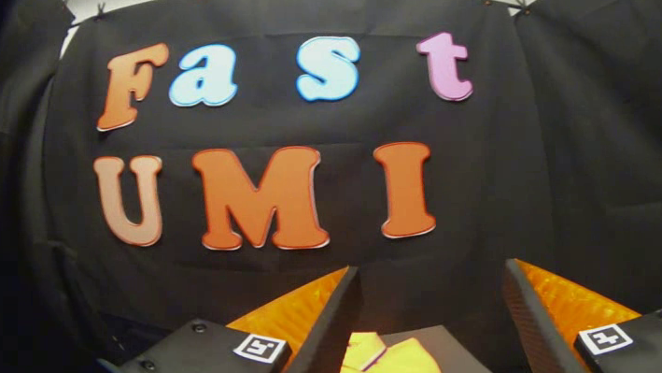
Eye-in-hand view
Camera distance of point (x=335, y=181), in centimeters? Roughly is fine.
~85 centimeters.
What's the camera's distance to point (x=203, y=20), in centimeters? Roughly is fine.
~91 centimeters.
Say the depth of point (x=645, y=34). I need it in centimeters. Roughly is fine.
~37 centimeters.
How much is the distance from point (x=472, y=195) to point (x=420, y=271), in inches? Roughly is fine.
~12 inches.
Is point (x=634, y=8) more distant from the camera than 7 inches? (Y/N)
Y.
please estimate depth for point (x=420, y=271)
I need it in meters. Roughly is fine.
~0.84 meters.
